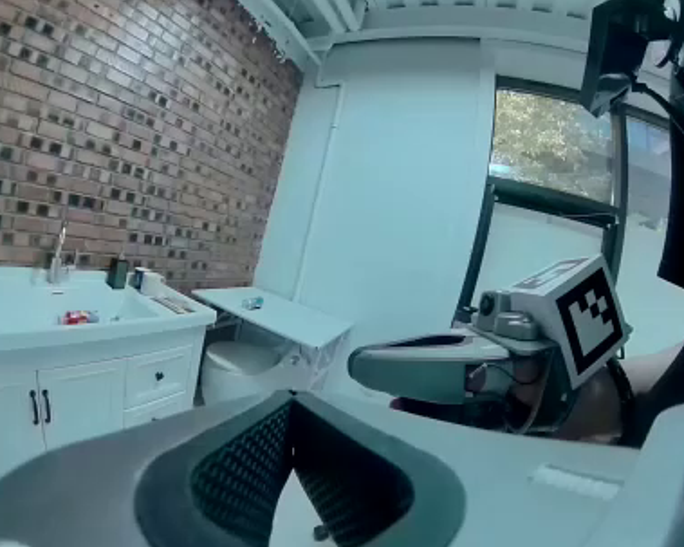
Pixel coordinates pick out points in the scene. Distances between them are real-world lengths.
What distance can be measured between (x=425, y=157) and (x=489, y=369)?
1705 mm

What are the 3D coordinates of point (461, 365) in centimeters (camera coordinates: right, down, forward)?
(7.7, 5.8, 16.7)

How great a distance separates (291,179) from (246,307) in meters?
1.047

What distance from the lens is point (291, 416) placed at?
9.8 centimetres

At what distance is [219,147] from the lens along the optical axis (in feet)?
4.492

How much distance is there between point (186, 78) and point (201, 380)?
1.678 metres

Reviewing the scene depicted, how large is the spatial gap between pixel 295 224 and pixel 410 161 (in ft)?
2.916

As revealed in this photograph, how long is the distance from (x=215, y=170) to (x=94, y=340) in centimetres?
115.7

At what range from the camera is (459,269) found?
1568 mm

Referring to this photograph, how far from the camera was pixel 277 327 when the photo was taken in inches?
49.63

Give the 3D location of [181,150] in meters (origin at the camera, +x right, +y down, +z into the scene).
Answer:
(-0.797, -0.631, 1.150)

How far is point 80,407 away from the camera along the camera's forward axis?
56.8 cm

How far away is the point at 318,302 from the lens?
1841 millimetres

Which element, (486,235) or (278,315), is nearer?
(278,315)

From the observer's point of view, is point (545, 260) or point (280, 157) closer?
point (545, 260)

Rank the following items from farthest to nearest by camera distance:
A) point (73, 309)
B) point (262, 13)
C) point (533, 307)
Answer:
point (262, 13)
point (73, 309)
point (533, 307)

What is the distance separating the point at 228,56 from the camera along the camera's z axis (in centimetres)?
120.2

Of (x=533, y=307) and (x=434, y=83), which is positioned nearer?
(x=533, y=307)

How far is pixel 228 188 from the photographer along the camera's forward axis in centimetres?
153.2

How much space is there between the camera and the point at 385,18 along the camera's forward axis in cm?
155.1

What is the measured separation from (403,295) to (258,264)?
107.7 cm

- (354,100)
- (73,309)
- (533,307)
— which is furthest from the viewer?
(354,100)

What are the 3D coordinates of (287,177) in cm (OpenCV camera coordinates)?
(-39.1, -71.8, 193.0)
